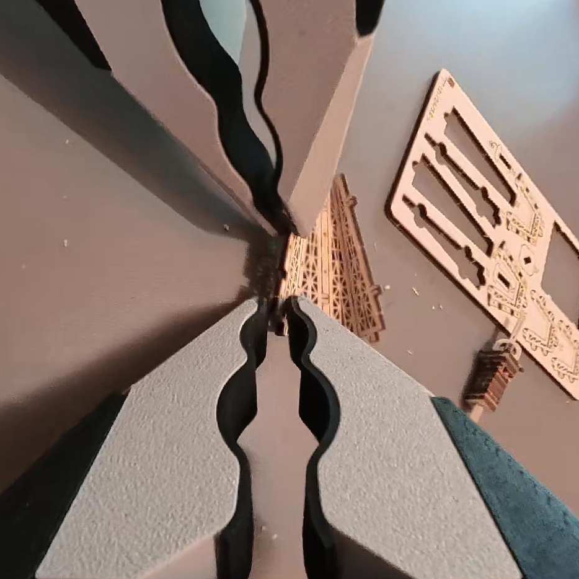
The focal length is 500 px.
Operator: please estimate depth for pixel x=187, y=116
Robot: 12.4 centimetres.
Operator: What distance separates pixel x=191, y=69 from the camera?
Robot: 11.6 centimetres.
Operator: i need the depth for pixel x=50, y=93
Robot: 13.6 centimetres.
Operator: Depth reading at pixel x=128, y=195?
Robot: 14.3 centimetres.
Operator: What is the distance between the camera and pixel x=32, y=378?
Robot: 11.7 centimetres.
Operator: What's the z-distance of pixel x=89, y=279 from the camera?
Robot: 13.1 centimetres.
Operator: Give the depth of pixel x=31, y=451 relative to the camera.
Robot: 11.3 centimetres.
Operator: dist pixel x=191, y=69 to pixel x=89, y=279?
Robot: 5.7 centimetres.
